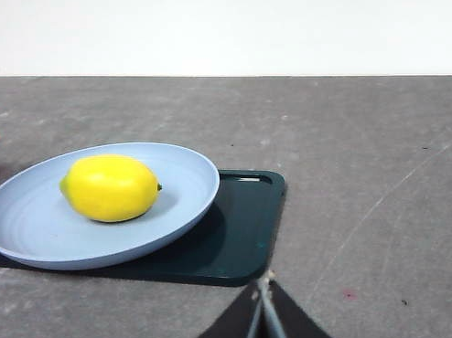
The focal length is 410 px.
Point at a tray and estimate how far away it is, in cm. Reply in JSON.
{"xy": [232, 234], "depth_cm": 34.8}
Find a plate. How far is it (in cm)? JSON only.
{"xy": [17, 232], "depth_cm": 34.3}
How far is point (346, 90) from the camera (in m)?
0.65
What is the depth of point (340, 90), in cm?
65.0
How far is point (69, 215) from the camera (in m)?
0.37
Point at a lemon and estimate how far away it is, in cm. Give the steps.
Pixel: (110, 188)
Edges: (110, 154), (110, 222)
Size in pixels = 222 - 154 = 68 px
Physical size: about 5.7 cm
Depth = focal length * physical size / size in pixels = 410 * 5.7 / 68 = 34.4 cm
